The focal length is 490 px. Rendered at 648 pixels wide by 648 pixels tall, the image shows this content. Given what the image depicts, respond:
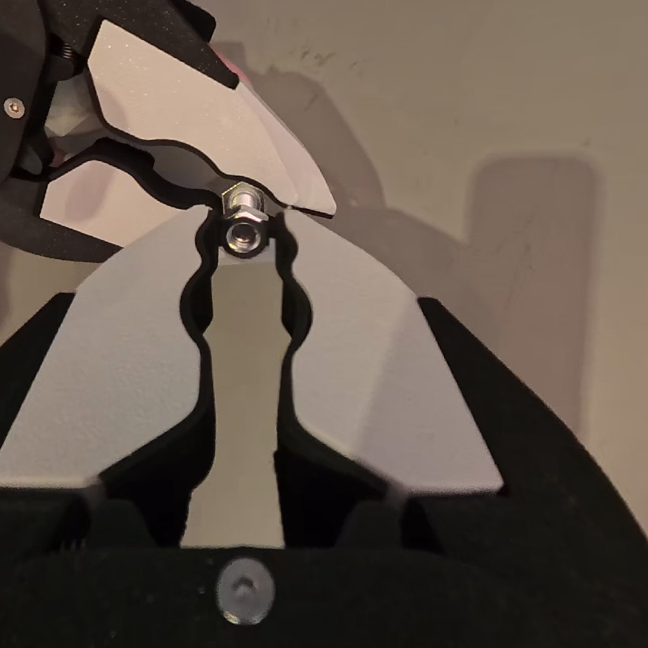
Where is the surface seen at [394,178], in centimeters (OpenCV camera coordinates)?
(3.3, -7.6, 24.5)

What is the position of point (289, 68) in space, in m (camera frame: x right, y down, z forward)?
(-0.021, -0.149, 0.260)

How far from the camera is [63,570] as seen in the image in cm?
5.1

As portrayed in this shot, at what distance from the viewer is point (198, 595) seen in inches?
2.03

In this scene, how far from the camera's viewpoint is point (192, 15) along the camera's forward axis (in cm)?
14.8

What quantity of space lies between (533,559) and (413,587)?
1.7cm

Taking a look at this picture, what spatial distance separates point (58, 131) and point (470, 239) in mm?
181

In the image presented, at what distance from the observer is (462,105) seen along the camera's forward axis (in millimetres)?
236

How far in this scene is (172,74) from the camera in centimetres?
12.4

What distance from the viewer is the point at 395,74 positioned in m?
0.244

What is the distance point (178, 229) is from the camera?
0.107 m

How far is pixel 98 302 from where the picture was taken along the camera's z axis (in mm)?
86

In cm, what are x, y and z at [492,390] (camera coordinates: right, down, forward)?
(2.5, 0.9, 8.3)

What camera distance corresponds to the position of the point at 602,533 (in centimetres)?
6.8
